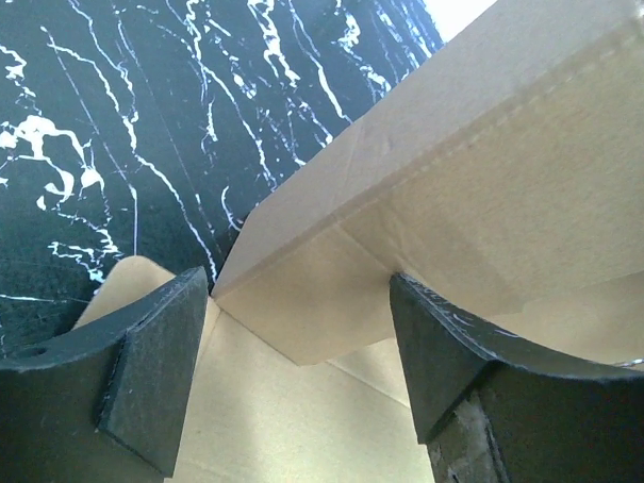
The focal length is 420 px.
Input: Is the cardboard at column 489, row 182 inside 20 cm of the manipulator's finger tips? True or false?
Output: true
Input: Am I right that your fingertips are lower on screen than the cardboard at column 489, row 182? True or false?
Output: true
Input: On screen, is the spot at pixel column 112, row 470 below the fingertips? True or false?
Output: true
